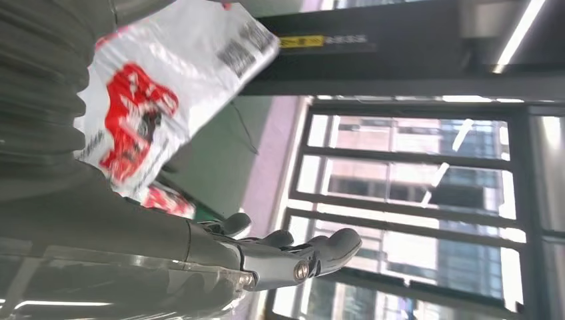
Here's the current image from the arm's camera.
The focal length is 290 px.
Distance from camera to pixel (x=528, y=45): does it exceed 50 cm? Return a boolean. False
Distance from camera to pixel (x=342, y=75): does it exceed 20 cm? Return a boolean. True
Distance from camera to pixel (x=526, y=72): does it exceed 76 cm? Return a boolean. False
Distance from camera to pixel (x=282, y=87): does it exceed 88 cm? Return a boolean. False
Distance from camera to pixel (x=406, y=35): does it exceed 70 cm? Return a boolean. False
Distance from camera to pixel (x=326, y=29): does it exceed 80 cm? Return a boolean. False
